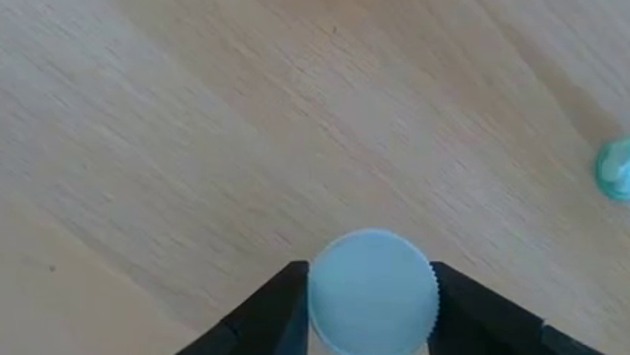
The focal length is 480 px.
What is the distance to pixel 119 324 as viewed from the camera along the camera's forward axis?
0.457ft

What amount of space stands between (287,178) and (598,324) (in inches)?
4.62

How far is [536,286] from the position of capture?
15.7 centimetres

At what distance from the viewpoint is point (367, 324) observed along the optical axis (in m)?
0.09

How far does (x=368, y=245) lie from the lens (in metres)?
0.10

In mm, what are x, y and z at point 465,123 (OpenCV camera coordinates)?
(50, -18, 158)

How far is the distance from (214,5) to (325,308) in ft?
0.34

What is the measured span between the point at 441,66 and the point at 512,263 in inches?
2.73

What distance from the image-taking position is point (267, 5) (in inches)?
6.07

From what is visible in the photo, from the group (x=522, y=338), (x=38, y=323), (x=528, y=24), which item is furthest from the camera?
(x=528, y=24)

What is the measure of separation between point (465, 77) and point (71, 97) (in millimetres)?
124

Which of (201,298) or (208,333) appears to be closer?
(208,333)

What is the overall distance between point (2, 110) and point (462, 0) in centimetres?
14.8

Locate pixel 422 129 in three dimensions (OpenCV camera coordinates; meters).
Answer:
(0.035, -0.015, 0.156)

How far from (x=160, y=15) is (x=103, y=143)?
0.04m

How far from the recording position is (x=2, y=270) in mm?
137

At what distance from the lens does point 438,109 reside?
0.16 metres

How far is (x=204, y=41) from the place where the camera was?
0.493 feet

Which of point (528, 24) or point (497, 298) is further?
point (528, 24)

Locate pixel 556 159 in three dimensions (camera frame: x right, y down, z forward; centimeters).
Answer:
(8.2, -0.6, 16.2)

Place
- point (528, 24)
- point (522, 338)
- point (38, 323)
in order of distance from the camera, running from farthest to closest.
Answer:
point (528, 24) > point (38, 323) > point (522, 338)

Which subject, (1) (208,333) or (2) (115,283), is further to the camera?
(2) (115,283)

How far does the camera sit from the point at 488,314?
0.08 meters
